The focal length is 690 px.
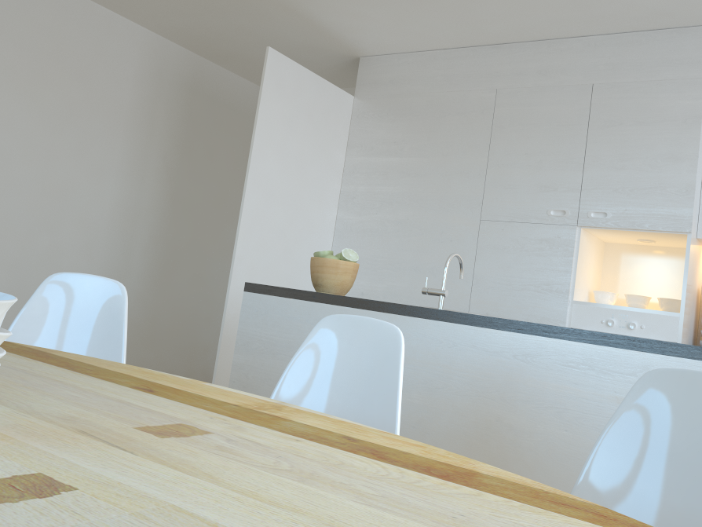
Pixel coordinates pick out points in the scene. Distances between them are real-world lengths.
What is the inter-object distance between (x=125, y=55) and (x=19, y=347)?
3879mm

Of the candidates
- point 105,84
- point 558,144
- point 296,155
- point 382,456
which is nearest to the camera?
point 382,456

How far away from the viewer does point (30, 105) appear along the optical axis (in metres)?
4.40

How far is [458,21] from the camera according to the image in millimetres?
4160

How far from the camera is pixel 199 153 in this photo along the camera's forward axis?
5.62 metres

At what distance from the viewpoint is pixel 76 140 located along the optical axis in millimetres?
4696

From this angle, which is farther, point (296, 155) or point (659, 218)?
point (296, 155)

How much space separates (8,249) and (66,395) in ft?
12.2

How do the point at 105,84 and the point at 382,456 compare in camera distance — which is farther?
the point at 105,84

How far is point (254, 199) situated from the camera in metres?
4.23

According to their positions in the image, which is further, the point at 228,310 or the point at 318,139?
the point at 318,139

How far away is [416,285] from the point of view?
14.9ft

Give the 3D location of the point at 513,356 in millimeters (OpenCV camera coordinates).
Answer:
(525, 299, 2267)

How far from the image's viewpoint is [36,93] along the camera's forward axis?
4.42 metres

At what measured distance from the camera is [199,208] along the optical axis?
18.6ft

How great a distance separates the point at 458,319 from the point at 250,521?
5.94 feet

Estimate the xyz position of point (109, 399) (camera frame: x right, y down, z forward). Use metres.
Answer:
(-0.38, 0.21, 1.11)

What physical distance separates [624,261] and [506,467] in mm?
2574

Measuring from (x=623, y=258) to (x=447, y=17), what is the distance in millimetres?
1869

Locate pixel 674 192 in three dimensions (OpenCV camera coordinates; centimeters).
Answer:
(175, -38, 374)

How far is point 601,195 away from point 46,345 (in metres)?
3.05

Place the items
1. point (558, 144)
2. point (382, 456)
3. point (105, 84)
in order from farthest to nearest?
point (105, 84) > point (558, 144) > point (382, 456)

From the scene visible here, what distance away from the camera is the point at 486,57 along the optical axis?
445cm
